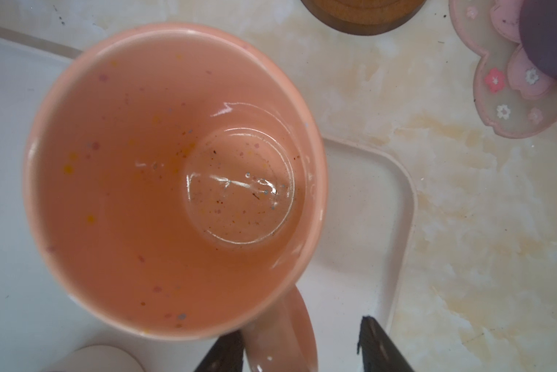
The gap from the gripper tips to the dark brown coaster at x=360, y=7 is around 18.7 cm.
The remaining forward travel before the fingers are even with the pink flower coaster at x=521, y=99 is 12.5 cm.
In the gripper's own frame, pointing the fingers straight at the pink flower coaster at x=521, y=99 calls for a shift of 15.8 cm right and 6.6 cm up.
